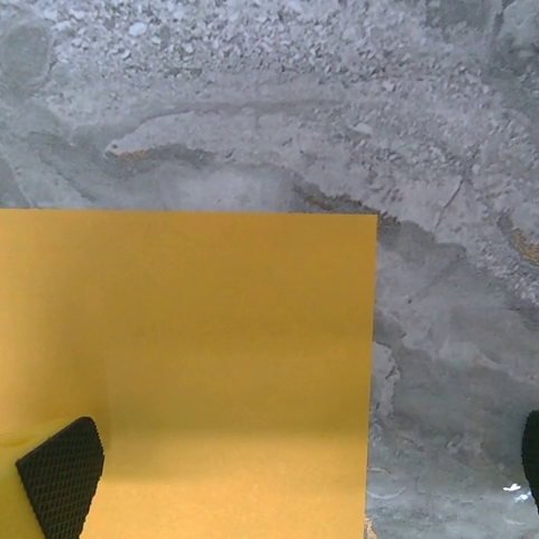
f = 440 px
The paper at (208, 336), relative to the gripper: left side or right side? left
From where this photo was taken, how far away is the paper (millimetres)? Number only. 94
Which vertical adjustment, up or down in the camera picture, aims the jaws straight at the paper? up
